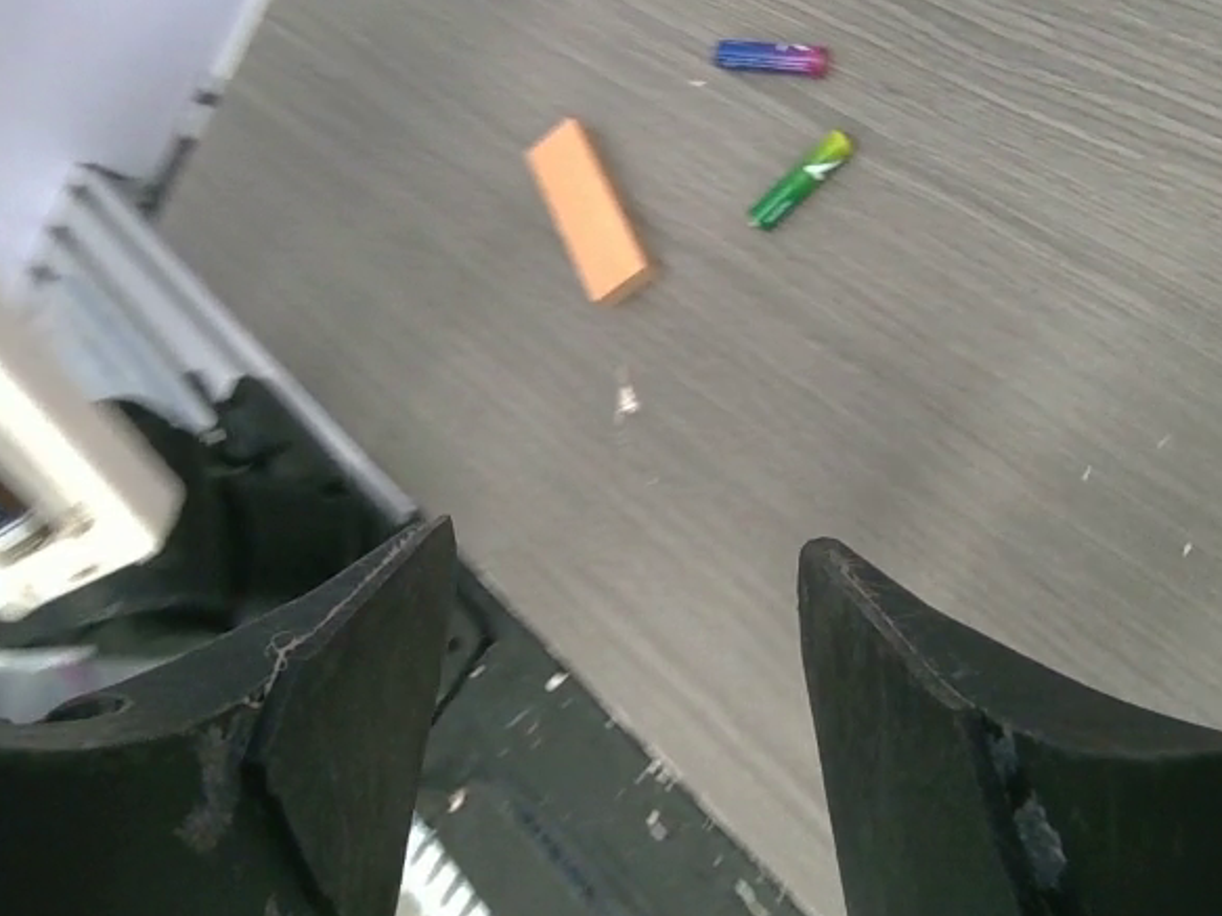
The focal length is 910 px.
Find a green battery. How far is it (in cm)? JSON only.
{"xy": [828, 156], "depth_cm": 31.9}
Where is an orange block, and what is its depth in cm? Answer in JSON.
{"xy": [587, 216], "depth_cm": 35.9}
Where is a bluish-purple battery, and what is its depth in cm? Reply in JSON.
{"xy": [743, 55], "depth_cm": 33.7}
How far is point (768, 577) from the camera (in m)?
0.327
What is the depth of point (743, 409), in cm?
33.6
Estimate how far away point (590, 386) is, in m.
0.368
